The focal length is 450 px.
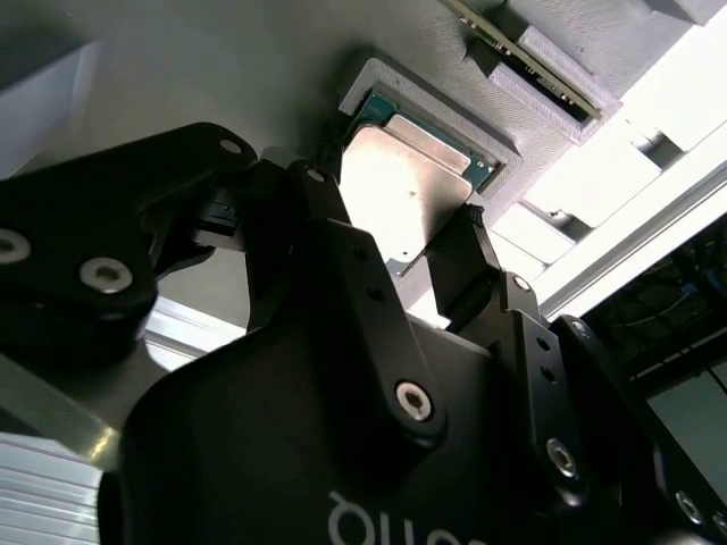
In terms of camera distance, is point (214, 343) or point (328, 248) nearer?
point (328, 248)

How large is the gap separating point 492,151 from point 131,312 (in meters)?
0.114

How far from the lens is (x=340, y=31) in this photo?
127 mm

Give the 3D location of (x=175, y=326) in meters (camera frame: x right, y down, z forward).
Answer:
(-0.090, 0.027, 0.219)

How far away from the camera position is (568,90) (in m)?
0.114

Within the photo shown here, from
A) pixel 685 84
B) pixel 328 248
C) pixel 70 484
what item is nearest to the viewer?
pixel 328 248

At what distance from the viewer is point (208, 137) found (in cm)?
10.6

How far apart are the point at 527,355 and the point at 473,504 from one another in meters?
0.037

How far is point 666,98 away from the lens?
5.77 inches

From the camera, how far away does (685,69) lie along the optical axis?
0.140 metres

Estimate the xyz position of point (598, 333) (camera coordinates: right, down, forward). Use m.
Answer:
(0.760, 0.200, 1.436)

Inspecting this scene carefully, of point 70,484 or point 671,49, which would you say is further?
point 70,484

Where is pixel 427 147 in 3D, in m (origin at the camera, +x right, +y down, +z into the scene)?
(0.020, -0.037, 0.136)

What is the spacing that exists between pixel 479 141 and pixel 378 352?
3.57 inches

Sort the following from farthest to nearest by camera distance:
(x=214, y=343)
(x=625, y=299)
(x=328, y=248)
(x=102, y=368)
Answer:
(x=625, y=299) > (x=214, y=343) > (x=328, y=248) > (x=102, y=368)

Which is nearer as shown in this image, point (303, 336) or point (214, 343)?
point (303, 336)

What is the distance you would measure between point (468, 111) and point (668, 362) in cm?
122.3

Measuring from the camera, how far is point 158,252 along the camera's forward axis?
9.7 centimetres

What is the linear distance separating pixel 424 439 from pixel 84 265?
54 mm

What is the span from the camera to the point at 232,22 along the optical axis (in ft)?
0.411

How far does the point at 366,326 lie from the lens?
75 millimetres

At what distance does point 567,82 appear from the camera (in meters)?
0.113

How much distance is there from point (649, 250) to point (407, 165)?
11.8 centimetres
